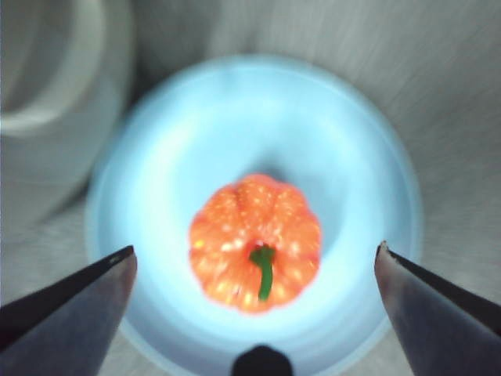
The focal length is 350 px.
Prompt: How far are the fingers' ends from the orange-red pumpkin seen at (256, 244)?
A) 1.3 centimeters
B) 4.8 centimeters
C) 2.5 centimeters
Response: B

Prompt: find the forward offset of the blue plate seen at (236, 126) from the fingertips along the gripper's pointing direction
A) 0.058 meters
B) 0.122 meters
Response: B

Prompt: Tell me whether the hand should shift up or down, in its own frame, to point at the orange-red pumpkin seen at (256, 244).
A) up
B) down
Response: B

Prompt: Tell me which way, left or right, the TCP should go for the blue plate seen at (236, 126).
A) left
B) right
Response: A

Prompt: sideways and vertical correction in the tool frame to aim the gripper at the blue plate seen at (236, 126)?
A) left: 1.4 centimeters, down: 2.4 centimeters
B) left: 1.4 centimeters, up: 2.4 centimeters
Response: B

